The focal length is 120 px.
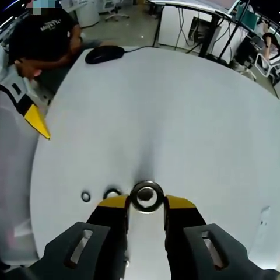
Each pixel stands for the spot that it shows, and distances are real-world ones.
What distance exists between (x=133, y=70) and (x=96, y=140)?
0.185 meters

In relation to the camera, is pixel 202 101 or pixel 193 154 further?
pixel 202 101

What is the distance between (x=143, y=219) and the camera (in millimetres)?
171

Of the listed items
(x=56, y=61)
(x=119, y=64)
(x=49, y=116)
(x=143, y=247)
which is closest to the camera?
(x=143, y=247)

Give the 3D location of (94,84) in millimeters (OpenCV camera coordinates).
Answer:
(-104, -129, 253)

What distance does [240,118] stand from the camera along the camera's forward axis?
0.225 m

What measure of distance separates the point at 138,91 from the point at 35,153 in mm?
269

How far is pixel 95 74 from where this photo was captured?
0.864ft

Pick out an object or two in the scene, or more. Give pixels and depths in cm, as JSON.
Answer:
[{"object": "small washer", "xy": [85, 196], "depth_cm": 18.1}, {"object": "large washer", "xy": [146, 196], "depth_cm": 12.6}]

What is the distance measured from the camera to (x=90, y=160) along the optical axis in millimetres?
201

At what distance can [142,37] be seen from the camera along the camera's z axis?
1440 mm

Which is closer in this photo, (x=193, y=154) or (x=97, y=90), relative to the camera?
(x=193, y=154)

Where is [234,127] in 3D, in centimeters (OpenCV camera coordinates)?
(21.0, -2.9, 21.8)

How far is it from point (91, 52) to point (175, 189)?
38.0 cm

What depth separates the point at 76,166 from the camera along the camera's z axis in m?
0.198

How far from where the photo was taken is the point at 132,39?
1413mm

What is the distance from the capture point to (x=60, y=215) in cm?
16.8

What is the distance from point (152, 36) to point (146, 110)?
200.6 cm
